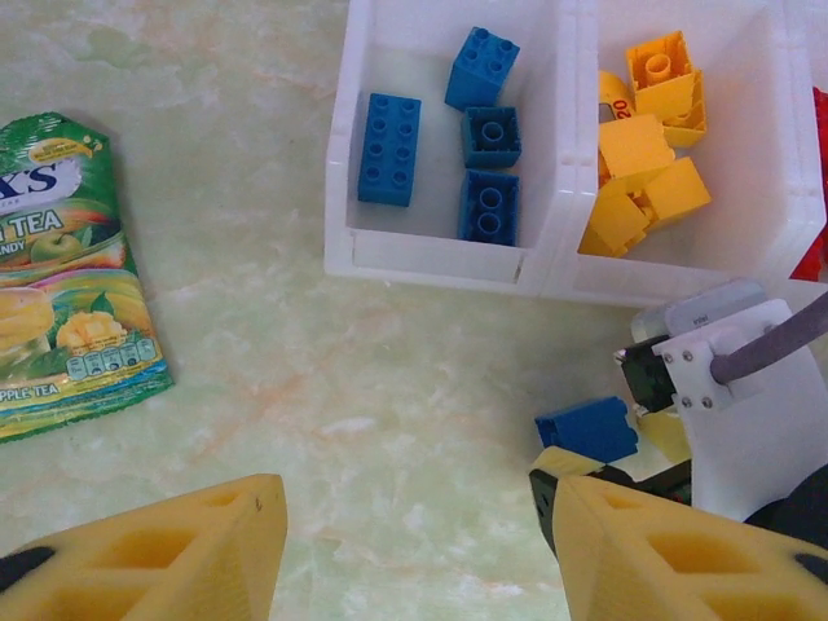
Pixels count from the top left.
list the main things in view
White bins, blue and yellow toy bricks, a green candy packet, some red pieces at the right edge, a second gripper with a camera, and yellow gripper fingers on a marbled tabletop.

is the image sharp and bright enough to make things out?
Yes, it's evenly lit and mostly clear, though a little grainy.

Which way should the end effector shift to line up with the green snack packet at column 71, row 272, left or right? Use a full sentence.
Relative to the gripper, the green snack packet at column 71, row 272 is on the left.

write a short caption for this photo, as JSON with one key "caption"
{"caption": "Robot grippers working over a table with toy bricks sorted into white bins"}

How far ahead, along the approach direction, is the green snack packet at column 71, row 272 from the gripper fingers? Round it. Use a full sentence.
Along the tool axis, the green snack packet at column 71, row 272 sits beyond the tool tip by 17 cm.

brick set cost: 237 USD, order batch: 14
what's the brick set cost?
The brick set cost is 237 USD.

